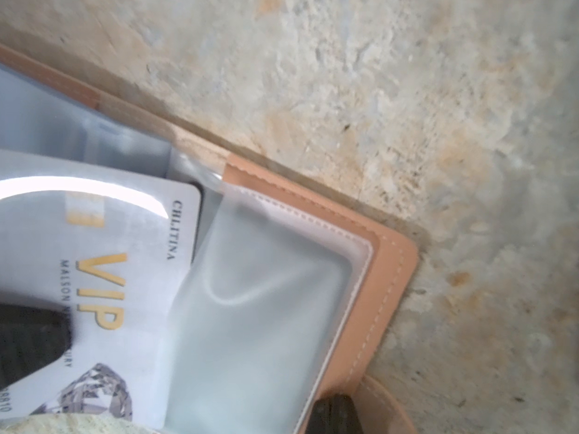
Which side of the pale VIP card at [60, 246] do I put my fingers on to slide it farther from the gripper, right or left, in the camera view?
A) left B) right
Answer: B) right
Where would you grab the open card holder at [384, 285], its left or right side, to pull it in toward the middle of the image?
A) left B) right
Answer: A) left
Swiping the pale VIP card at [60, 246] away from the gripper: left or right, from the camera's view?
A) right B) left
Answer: B) left
